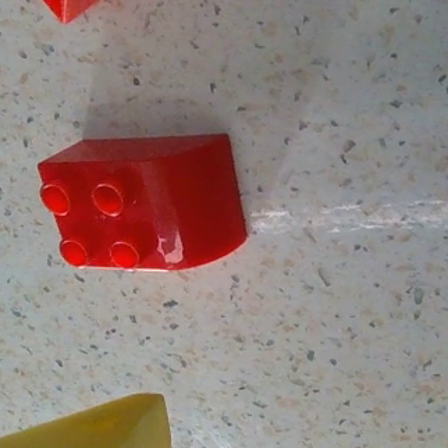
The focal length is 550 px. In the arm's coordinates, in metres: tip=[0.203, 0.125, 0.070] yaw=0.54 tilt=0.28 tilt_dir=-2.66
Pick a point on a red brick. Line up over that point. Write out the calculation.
Red brick: at (146, 205)
Where the gripper would land: (371, 248)
Error right in the picture: about -0.054 m
Error up in the picture: about 0.016 m
Picture right, in the arm's axes = (cos(yaw), sin(yaw)) = (cos(0.54), sin(0.54)) = (0.858, 0.514)
Picture up, in the arm's axes = (-sin(yaw), cos(yaw)) = (-0.514, 0.858)
Move = error right * picture right + error up * picture up = -0.054 * (0.858, 0.514) + 0.016 * (-0.514, 0.858) = (-0.055, -0.014) m
New position = tip + move = (0.203, 0.125) + (-0.055, -0.014) = (0.148, 0.111) m
Distance to move = sqrt((-0.055)^2 + (-0.014)^2) = 0.057 m
Lined up before moving (within 0.02 m)? 0.057 >= 0.02, so no
